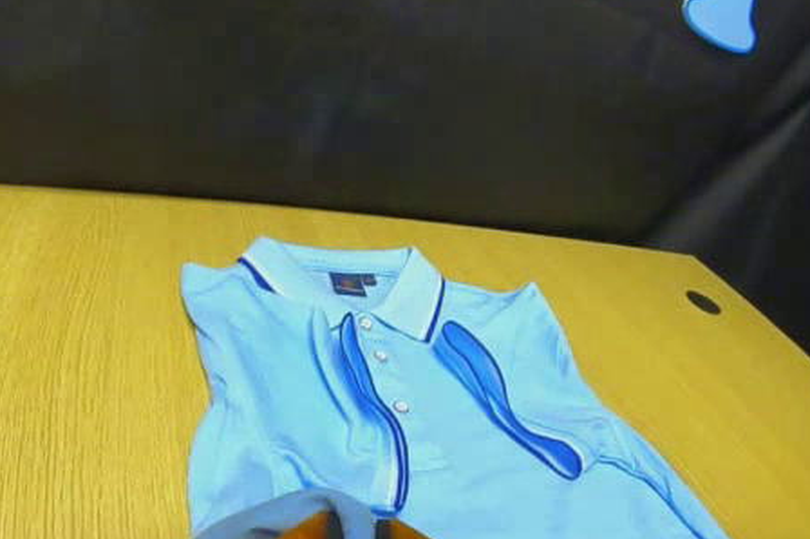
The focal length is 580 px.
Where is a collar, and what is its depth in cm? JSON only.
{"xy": [293, 270], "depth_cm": 40.2}
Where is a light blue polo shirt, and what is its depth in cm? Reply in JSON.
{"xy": [398, 387], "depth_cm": 33.6}
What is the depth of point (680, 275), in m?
0.66
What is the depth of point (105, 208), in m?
0.44
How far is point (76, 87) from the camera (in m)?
0.39
